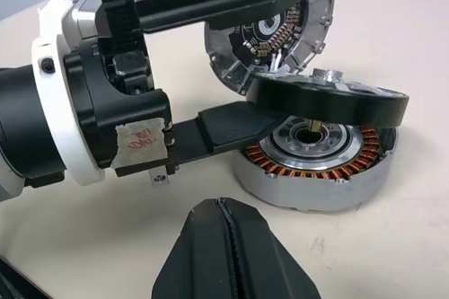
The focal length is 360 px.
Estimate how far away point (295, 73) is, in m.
0.231
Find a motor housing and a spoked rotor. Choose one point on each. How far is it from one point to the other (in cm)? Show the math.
Motor housing: at (316, 163), depth ≈ 19.0 cm
Spoked rotor: at (330, 103), depth ≈ 15.2 cm
Difference in the image plane ≈ 2.7 cm
Depth difference = 19.0 - 15.2 = 3.8 cm
Straight-line distance = √(difference in the image plane² + depth difference²) = √(2.7² + 3.8²) = 4.7 cm
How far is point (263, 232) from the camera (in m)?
0.076
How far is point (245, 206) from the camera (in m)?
0.087
